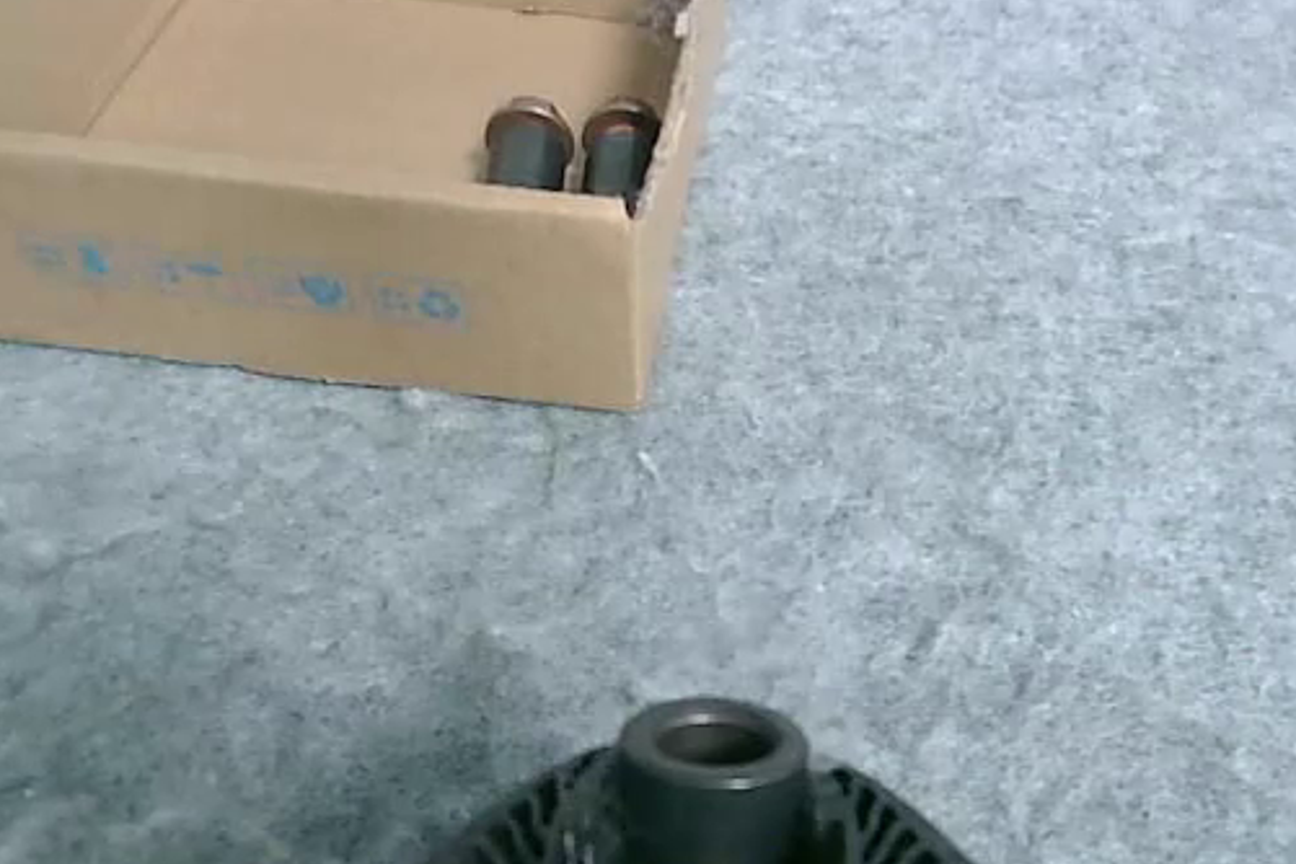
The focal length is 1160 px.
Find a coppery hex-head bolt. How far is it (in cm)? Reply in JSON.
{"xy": [529, 135], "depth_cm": 26.6}
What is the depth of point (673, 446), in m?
0.24
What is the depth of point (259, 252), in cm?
21.7
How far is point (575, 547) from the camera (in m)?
0.22
